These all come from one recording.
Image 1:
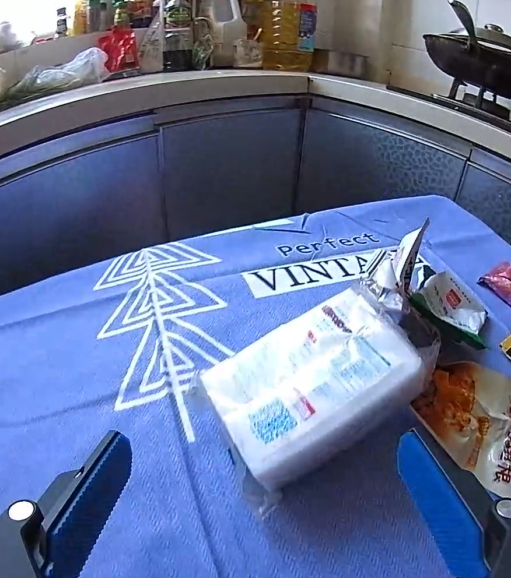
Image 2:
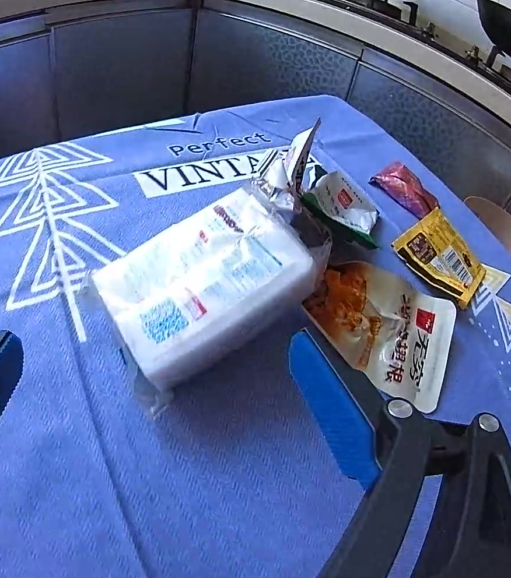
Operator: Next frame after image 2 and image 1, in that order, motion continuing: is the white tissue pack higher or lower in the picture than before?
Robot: lower
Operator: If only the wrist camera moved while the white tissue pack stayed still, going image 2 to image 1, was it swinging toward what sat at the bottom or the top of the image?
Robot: the top
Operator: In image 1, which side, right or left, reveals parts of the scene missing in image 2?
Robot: left
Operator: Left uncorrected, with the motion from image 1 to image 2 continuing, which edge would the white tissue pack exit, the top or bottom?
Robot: top
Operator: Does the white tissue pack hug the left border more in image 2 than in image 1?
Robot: yes
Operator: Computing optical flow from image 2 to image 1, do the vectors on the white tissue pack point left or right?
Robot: right
